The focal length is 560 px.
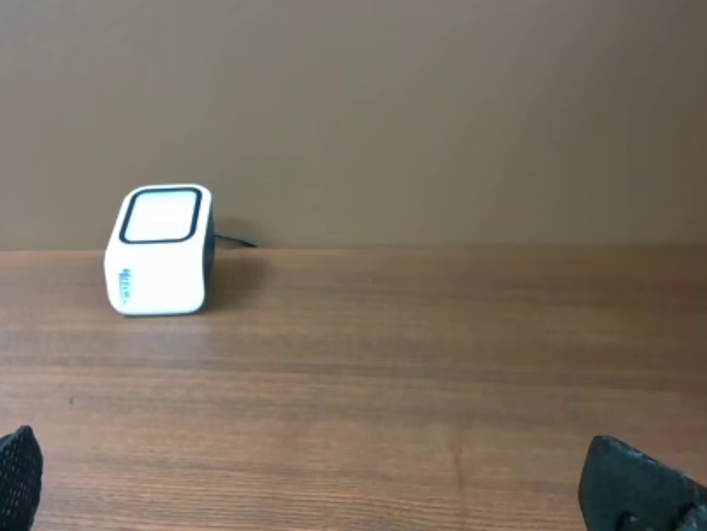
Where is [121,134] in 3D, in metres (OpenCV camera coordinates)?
(-0.253, -0.143, 0.590)

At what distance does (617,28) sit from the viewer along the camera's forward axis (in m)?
0.542

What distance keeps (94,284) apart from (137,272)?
0.364ft

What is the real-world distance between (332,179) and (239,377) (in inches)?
10.46

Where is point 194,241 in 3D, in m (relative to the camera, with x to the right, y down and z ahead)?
(-0.145, -0.022, 0.501)

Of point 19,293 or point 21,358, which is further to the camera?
point 19,293

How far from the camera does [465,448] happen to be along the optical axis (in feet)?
1.188

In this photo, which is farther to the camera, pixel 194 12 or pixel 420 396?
pixel 194 12

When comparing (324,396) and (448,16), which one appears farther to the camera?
(448,16)

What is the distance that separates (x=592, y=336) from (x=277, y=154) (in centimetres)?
35.2

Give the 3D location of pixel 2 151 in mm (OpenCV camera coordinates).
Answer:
(-396, -129, 599)

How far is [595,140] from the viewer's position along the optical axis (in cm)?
59.1

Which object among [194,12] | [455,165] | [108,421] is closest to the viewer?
[108,421]

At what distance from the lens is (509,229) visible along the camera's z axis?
0.637 metres

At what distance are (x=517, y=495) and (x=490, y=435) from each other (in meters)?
0.050

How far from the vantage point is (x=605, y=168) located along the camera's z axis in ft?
1.985

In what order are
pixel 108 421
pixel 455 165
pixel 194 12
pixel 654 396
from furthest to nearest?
pixel 455 165, pixel 194 12, pixel 654 396, pixel 108 421

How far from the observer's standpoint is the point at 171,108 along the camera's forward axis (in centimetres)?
57.8

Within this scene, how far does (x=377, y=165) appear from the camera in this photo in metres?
0.604

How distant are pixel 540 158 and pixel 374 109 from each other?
181 millimetres

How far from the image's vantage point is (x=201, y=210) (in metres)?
0.529

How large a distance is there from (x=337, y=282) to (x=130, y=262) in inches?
7.89

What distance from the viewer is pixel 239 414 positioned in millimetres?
391
